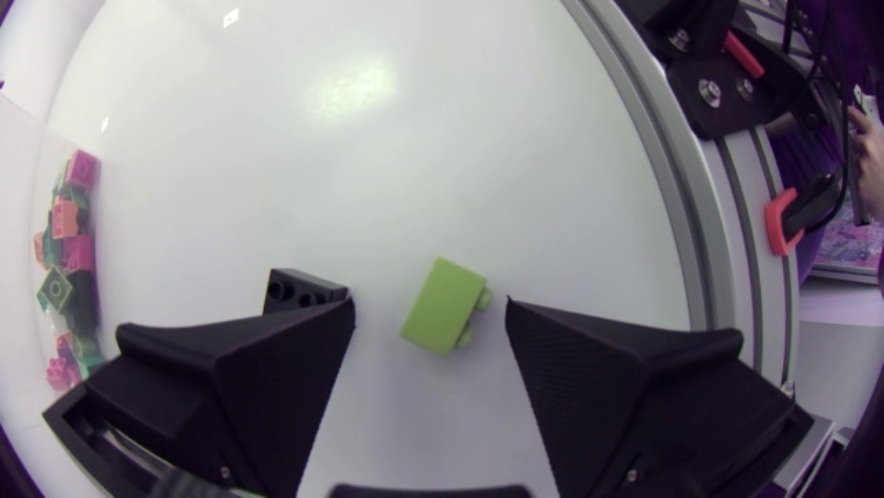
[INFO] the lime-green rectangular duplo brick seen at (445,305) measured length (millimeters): 31
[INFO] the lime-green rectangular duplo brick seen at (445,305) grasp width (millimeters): 19
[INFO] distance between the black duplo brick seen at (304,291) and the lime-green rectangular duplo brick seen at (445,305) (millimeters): 59
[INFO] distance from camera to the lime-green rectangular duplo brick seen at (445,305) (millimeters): 104
